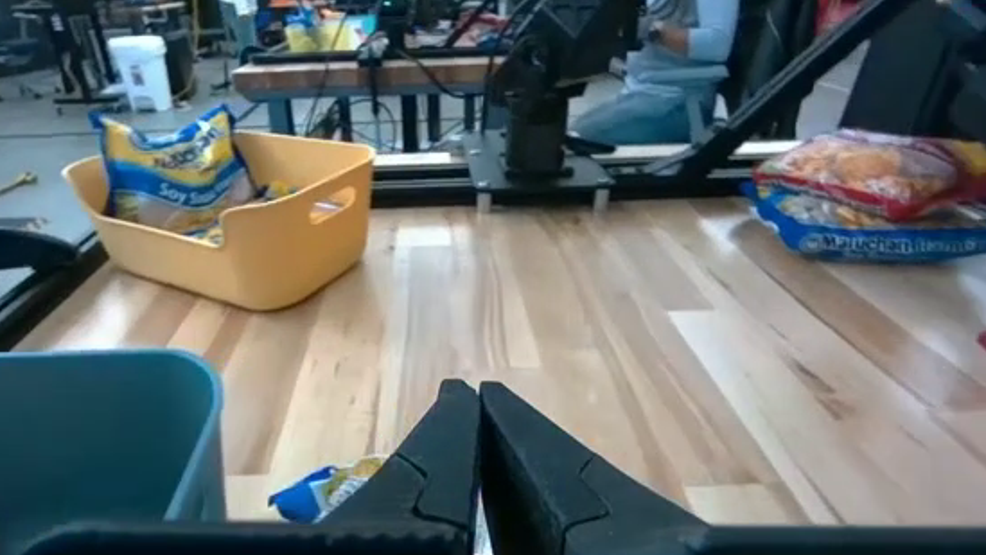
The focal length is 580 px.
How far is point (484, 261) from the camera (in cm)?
44.2
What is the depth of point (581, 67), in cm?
47.5
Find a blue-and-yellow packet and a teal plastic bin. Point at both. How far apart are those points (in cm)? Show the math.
Blue-and-yellow packet: pixel (176, 173), depth ≈ 43.6 cm
Teal plastic bin: pixel (49, 439), depth ≈ 21.1 cm
Gap in the image plane ≈ 15.8 cm
Depth gap = 43.6 − 21.1 = 22.5 cm
Straight-line distance = √(gap in the image plane² + depth gap²) = √(15.8² + 22.5²) = 27.5 cm
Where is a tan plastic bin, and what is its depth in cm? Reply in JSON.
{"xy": [291, 246], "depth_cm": 36.4}
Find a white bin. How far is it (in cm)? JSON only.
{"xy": [135, 51], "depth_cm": 509.0}
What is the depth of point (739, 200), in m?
0.534
